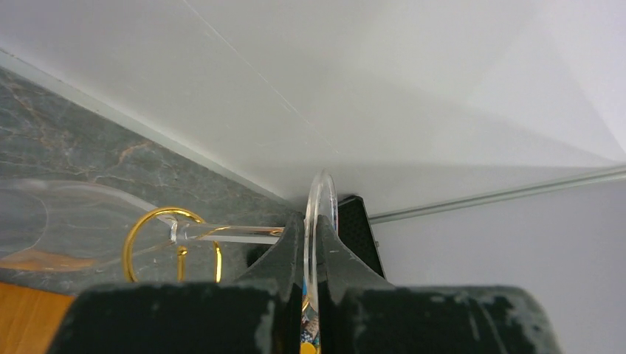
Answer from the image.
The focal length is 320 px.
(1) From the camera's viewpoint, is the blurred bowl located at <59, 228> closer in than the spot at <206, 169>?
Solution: yes
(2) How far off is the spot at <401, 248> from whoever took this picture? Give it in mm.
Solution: 1105 mm
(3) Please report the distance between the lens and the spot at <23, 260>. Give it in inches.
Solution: 14.2 in
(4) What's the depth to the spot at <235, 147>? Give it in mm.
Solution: 671 mm
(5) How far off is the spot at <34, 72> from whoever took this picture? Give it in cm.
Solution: 41.9 cm
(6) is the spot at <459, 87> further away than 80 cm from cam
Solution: no
